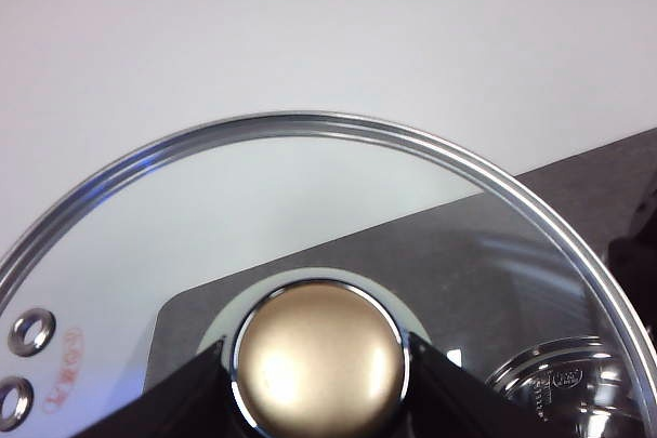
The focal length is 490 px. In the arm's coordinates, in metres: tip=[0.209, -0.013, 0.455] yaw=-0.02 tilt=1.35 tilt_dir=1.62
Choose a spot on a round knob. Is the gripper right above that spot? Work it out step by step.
Round knob: at (318, 368)
Going straight down, the gripper lands at: (318, 349)
Offset right in the picture ≈ 0.005 m
Offset up in the picture ≈ -0.024 m
Picture right, in the arm's axes = (cos(yaw), sin(yaw)) = (cos(-0.02), sin(-0.02)) = (1.000, -0.020)
Picture up, in the arm's axes = (-sin(yaw), cos(yaw)) = (0.020, 1.000)
Move = offset right · picture right + offset up · picture up = 0.005 · (1.000, -0.020) + (-0.024) · (0.020, 1.000) = (0.005, -0.024) m
Goal = tip + move = (0.209, -0.013) + (0.005, -0.024) = (0.214, -0.037) m
Distance to move = √(0.005² + (-0.024)²) = 0.025 m
Lined up (within 0.02 m)? 0.025 ≥ 0.02, so no
